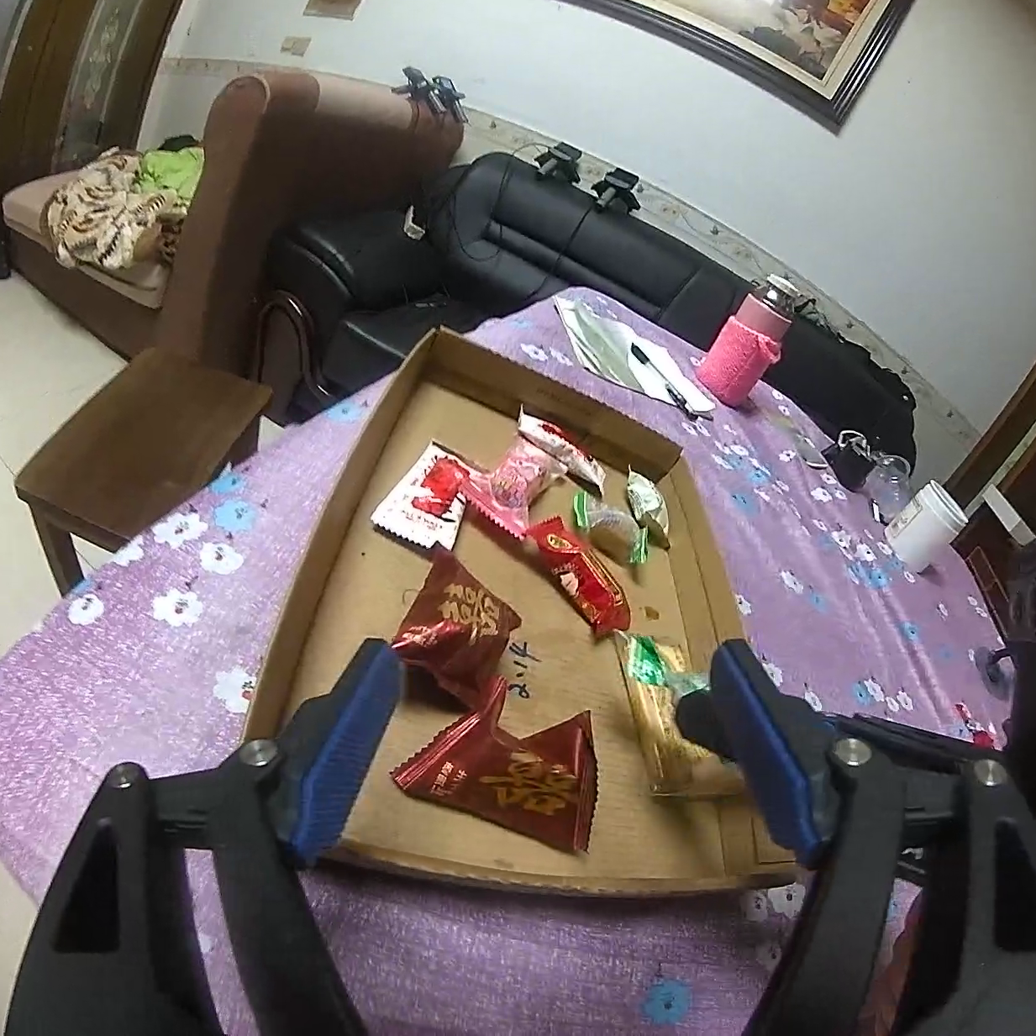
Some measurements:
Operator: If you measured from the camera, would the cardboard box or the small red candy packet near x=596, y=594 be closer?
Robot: the small red candy packet
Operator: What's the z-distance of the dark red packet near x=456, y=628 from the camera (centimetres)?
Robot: approx. 17.5 centimetres
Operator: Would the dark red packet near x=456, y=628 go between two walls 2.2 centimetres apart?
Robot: no
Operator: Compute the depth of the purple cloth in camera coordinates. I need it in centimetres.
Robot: approx. 12.9 centimetres
